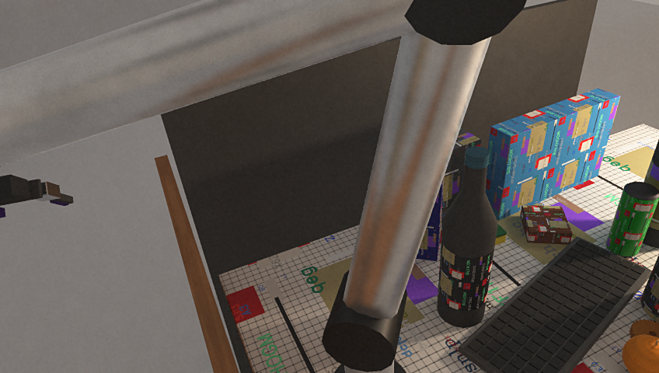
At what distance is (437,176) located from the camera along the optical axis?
0.401 m

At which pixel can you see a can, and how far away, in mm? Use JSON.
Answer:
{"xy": [632, 218], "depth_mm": 795}

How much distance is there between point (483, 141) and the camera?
1.346 m

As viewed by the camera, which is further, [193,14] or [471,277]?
[471,277]

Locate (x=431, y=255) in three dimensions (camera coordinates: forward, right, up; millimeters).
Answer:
(867, 190, -128)

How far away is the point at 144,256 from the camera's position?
7.075ft

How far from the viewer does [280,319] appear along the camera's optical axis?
0.788m

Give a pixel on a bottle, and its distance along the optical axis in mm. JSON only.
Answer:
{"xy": [467, 246], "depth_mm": 651}

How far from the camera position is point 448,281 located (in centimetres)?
70.8

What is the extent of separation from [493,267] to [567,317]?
0.497 feet

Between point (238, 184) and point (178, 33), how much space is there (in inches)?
30.82

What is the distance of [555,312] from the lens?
737mm

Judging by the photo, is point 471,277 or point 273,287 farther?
point 273,287

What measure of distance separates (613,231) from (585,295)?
0.155 metres

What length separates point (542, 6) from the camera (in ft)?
3.917

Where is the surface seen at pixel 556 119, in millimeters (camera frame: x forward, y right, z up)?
(887, 432, 128)

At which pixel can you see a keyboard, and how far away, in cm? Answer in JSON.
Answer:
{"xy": [557, 312], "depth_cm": 73.7}

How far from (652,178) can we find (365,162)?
611 millimetres

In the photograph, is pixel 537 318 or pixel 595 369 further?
pixel 537 318

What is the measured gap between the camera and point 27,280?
2.085m

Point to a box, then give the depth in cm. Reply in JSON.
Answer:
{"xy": [545, 224], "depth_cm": 88.9}
